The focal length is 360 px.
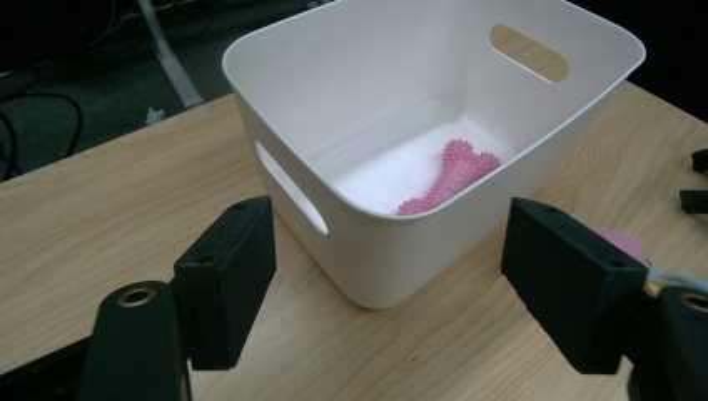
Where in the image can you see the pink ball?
(625,244)

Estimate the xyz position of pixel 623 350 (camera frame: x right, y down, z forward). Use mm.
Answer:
(52, 29, 69)

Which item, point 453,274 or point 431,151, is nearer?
point 453,274

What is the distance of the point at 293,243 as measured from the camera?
12.51 inches

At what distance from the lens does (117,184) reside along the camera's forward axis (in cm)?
34.6

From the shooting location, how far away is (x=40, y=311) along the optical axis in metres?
0.28

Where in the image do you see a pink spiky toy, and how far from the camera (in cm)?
(455, 171), 32.7 cm

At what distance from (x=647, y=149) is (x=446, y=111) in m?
0.23

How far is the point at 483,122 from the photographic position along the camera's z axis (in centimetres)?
39.8

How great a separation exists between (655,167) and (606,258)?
425mm

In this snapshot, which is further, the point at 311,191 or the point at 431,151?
the point at 431,151

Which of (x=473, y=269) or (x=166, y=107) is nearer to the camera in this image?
(x=473, y=269)

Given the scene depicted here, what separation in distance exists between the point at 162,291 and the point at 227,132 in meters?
0.35

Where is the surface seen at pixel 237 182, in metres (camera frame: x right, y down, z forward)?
(-0.114, -0.018, 0.354)

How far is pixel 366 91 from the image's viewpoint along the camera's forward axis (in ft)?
1.16

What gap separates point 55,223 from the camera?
1.049 ft

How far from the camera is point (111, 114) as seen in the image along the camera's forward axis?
4.343 ft

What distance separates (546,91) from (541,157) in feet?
0.45

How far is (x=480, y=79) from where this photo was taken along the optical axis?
0.38m
